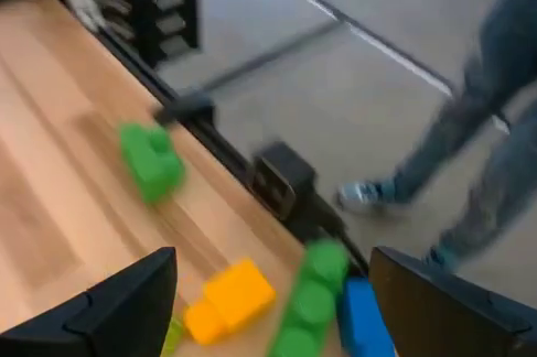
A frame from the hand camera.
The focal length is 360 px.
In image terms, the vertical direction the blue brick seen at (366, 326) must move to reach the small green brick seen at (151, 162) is up.
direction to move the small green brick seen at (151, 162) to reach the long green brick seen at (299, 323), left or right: right
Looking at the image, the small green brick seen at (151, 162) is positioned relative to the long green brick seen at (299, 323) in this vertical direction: up.
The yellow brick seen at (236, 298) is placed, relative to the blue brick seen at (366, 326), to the left in this shot.
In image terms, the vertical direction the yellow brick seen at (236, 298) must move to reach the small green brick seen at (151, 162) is up.
